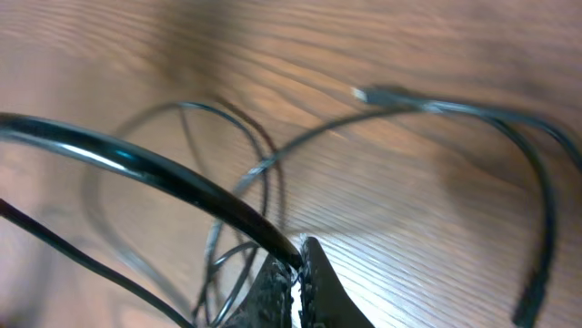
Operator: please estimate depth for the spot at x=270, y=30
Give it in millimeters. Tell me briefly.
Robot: Roughly 246 mm.
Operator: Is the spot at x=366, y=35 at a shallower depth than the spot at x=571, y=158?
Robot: nope
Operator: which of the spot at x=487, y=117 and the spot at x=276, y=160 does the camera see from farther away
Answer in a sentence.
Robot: That's the spot at x=276, y=160.
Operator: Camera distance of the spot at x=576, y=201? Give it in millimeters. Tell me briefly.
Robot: Close to 138 mm.
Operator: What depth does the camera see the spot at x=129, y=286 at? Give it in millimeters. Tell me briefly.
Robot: About 274 mm from the camera.
